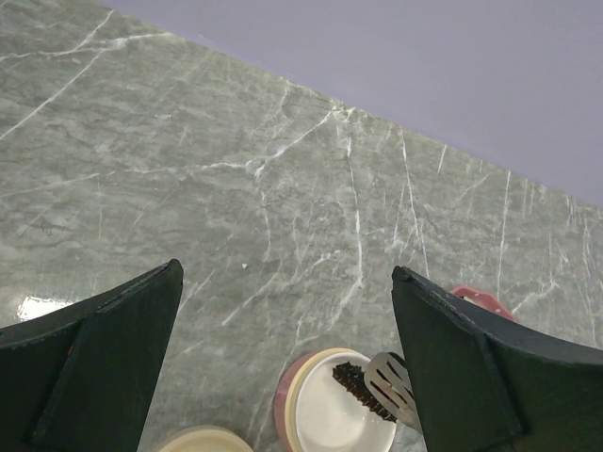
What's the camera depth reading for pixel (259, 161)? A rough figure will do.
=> Approximately 0.45 metres
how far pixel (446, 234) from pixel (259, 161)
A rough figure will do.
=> Approximately 0.30 metres
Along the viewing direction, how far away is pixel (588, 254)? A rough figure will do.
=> Approximately 0.68 metres
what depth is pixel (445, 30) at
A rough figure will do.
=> Approximately 0.43 metres
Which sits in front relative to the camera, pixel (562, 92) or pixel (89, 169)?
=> Pixel (89, 169)
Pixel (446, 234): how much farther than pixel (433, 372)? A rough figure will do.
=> Approximately 0.44 metres
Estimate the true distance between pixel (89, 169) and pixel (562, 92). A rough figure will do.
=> Approximately 0.60 metres
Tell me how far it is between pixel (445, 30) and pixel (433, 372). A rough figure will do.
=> Approximately 0.45 metres
